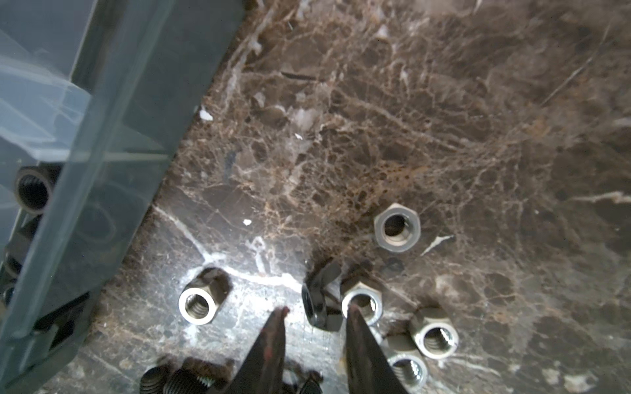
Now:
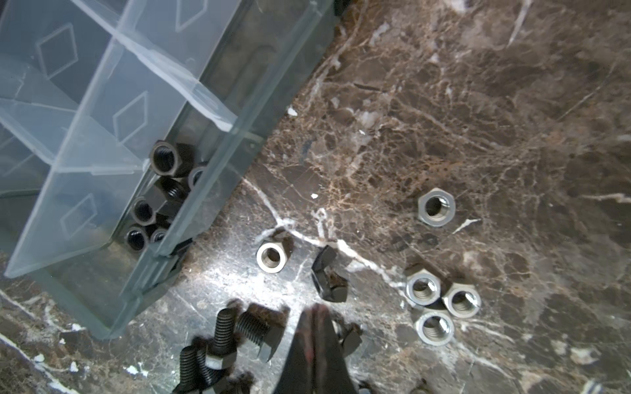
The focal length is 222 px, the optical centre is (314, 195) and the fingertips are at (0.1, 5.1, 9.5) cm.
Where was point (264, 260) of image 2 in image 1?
[190, 310]
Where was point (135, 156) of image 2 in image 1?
out of view
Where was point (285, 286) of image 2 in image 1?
[224, 334]
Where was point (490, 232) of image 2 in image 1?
[465, 250]
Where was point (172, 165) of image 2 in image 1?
[46, 201]
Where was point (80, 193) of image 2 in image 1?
out of view
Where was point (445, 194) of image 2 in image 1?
[406, 211]
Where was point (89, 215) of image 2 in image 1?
out of view
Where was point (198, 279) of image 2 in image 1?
[116, 335]
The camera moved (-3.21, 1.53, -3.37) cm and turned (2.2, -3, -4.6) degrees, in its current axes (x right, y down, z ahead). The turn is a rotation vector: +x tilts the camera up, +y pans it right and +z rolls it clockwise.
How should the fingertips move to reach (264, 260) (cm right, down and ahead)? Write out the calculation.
Match in image 1: (190, 310)
Lens distortion: small
Corrected for the turn = (190, 310) rotated by (-2.2, 3, 4.6) degrees = (194, 308)
Shift in x = 194 − 264 = -70 px
Pixels from centre = 194 − 314 = -120 px
Depth = (focal length × move right − pixels from centre × move ahead) / shift = (222 × (-3.21) − (-120) × (-3.37)) / (-70) = (-712.62 − 404.4) / (-70) = -1117.02 / (-70) = 16.0 cm
Right of the camera ≈ -3.6 cm
Down from the camera ≈ 4.4 cm
Offset = (right, down, depth) − fingertips = (-3.6, 4.4, 16.0) − (0.1, 5.1, 9.5) = (-3.7, -0.7, 6.5) cm
Between the fingers? no
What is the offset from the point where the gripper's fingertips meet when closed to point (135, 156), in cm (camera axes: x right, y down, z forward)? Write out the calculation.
Match in image 1: out of view, so can't triangulate
Depth ≈ 14.9 cm
Right of the camera = (x − centre x) × depth / focal length = (135 − 314) × 14.9 / 222 = -12.0 cm
Down from the camera = (y − centre y) × depth / focal length = (156 − 195) × 14.9 / 222 = -2.6 cm
Offset = (right, down, depth) − fingertips = (-12.0, -2.6, 14.9) − (0.1, 5.1, 9.5) = (-12.1, -7.7, 5.4) cm
Between the fingers? no
